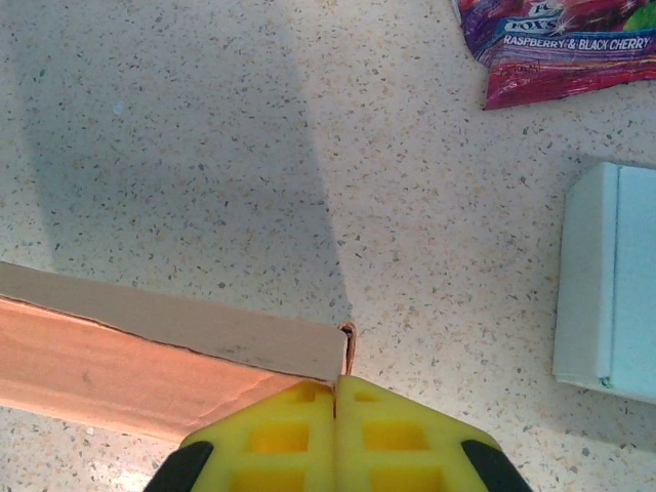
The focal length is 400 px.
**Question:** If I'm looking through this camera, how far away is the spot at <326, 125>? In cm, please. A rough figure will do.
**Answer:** 25 centimeters, roughly.

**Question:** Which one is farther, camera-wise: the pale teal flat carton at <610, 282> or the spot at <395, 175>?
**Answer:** The spot at <395, 175>, I'd say.

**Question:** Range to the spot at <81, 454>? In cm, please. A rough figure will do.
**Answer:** That's 21 centimeters.

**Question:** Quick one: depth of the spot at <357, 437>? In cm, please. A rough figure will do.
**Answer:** Looks like 6 centimeters.

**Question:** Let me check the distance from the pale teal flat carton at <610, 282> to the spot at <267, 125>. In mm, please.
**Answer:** Approximately 199 millimeters.

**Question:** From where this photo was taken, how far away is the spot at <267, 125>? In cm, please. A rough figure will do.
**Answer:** Somewhere near 25 centimeters.

